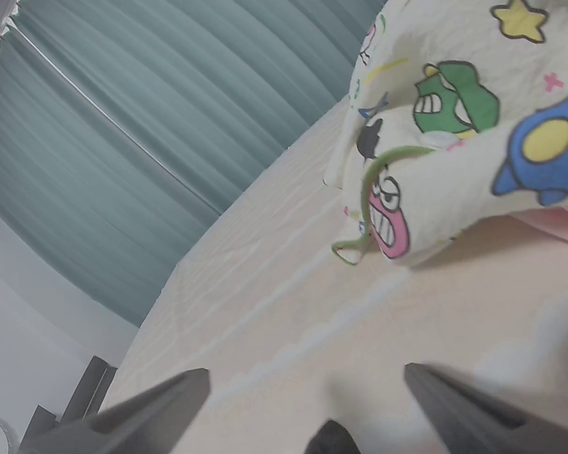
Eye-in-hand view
- sensor-to-point column 107, row 173 distance (millimeters): 1438
- further back: point column 291, row 65 or point column 328, row 137: point column 291, row 65
- estimated depth of point column 488, row 390 (millimeters): 58
- depth offset point column 205, row 63 relative to point column 481, row 343 (millimeters): 1109
- sensor-to-point column 362, row 352 distance (millimeters): 116
